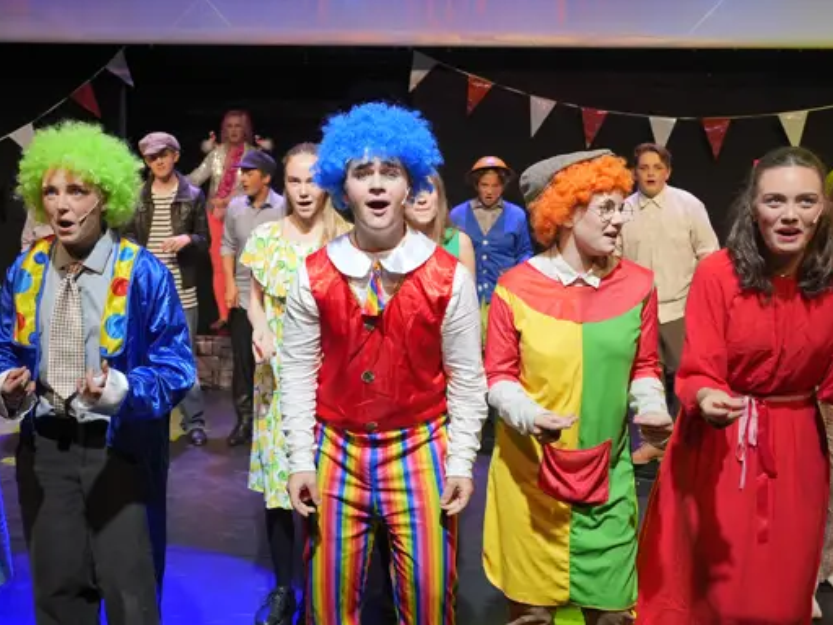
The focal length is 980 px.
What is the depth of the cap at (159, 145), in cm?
508.0
